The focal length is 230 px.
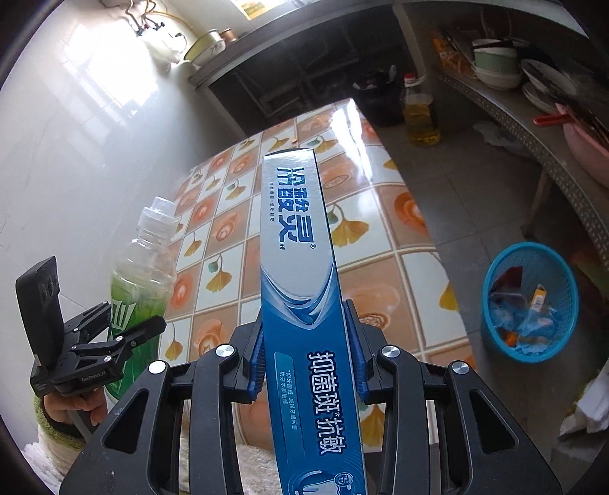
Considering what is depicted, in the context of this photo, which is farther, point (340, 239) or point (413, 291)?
point (340, 239)

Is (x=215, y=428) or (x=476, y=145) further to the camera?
(x=476, y=145)

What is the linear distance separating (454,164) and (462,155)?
7.5 centimetres

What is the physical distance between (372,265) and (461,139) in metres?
1.015

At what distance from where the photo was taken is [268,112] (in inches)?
55.80

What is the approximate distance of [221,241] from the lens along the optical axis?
369 mm

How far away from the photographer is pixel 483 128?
740 millimetres

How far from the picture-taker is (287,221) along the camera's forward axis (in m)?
0.108

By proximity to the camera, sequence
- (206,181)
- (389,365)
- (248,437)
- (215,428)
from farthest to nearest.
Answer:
1. (206,181)
2. (248,437)
3. (389,365)
4. (215,428)

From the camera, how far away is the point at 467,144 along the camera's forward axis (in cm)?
79.2

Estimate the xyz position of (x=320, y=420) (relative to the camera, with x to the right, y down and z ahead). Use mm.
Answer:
(3, 59, 66)

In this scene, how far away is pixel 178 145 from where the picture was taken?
0.743 m

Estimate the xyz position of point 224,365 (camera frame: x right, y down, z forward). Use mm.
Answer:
(-30, 39, 70)

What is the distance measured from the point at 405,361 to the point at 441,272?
6.24 inches

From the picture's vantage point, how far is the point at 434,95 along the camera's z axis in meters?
0.717

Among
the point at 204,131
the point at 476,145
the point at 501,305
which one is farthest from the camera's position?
the point at 204,131

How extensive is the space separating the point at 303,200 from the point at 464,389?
10.6 centimetres

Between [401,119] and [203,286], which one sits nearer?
[203,286]

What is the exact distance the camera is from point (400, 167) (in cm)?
90.6

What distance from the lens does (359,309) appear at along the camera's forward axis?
0.204 metres

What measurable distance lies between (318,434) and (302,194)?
4.20 inches

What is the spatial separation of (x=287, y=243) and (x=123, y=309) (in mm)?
179

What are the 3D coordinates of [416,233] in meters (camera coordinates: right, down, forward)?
(0.108, -0.019, 0.226)
